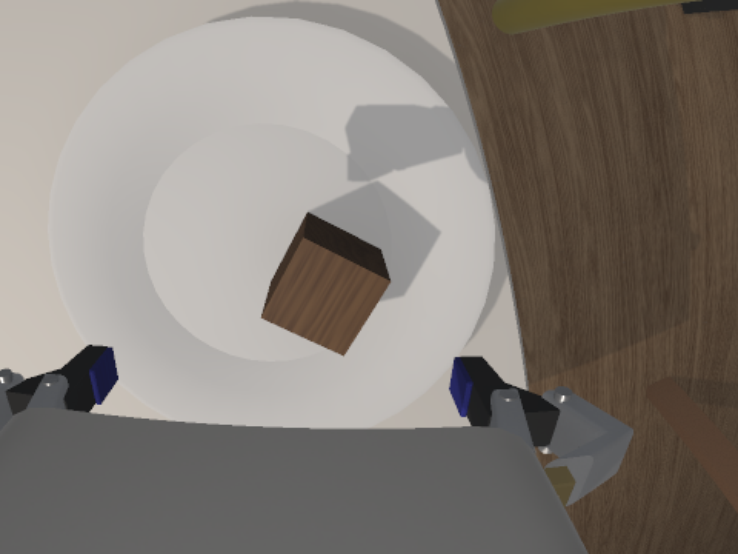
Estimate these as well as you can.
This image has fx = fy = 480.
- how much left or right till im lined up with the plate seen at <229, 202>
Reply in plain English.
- 2.9 centimetres left, approximately.
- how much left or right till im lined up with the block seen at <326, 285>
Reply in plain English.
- 1.3 centimetres right, approximately.
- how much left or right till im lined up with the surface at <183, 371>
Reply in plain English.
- 5.9 centimetres left, approximately.
